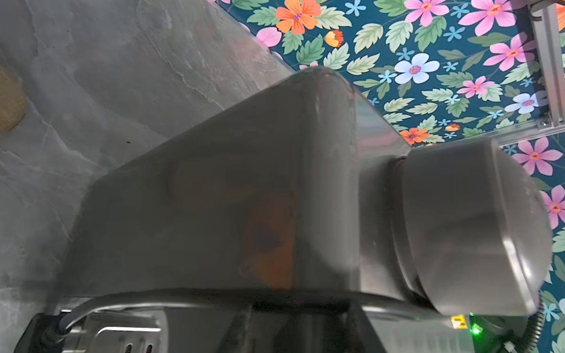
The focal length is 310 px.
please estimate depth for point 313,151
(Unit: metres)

0.123 m.

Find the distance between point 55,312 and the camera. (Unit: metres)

0.266 m.

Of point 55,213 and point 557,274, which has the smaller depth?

Point 55,213.

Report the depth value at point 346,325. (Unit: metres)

0.094 m.

